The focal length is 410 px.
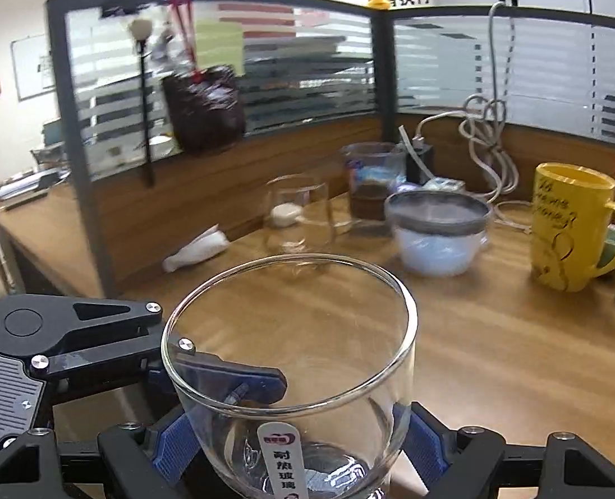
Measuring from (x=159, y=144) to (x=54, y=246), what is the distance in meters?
0.39

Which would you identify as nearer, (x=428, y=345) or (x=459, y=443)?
(x=459, y=443)

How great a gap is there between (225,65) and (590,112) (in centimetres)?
55.7

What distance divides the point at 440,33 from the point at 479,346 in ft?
1.94

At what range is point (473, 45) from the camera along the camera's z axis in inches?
24.74

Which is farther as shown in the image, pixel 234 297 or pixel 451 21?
pixel 451 21

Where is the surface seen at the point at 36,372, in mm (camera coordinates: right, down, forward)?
(-106, 44, 134)

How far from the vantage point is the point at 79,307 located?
0.18 m

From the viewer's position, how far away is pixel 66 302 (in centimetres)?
17.4

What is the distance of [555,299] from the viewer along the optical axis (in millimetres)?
372

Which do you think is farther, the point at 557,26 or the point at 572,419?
the point at 557,26

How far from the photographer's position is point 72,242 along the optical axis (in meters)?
0.67

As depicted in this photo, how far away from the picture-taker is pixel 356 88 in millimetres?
713

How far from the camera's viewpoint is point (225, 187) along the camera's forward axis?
1.747 feet

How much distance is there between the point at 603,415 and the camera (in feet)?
0.75

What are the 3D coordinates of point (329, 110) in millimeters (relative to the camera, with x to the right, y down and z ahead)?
(36, -233, 671)

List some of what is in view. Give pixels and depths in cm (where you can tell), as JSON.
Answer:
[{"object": "empty glass", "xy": [300, 216]}, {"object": "strainer", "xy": [437, 233], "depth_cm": 39.4}, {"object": "beaker", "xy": [373, 177]}, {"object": "wooden desk", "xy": [510, 356], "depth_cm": 30.3}, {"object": "yellow mug", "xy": [572, 227], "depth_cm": 34.9}, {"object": "white label", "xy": [286, 469]}]

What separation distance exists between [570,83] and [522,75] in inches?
3.38
